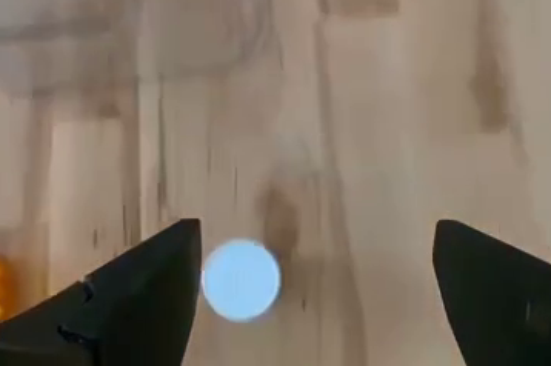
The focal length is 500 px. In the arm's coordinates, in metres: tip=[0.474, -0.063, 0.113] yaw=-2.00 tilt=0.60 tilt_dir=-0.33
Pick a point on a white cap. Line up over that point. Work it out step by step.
White cap: pixel (242, 274)
Where the gripper would land: (323, 263)
Offset right in the image ≈ -0.027 m
Offset up in the image ≈ -0.005 m
Image right, in the arm's axes = (cos(yaw), sin(yaw)) = (cos(-2.00), sin(-2.00)) = (-0.416, -0.909)
Image up, in the arm's axes = (-sin(yaw), cos(yaw)) = (0.909, -0.416)
Move = offset right * image right + offset up * image up = -0.027 * (-0.416, -0.909) + (-0.005) * (0.909, -0.416) = (0.007, 0.027) m
New position = tip + move = (0.474, -0.063) + (0.007, 0.027) = (0.481, -0.036) m
Distance to move = sqrt(0.007^2 + 0.027^2) = 0.028 m
Lined up already (within 0.02 m)? 0.028 >= 0.02, so no
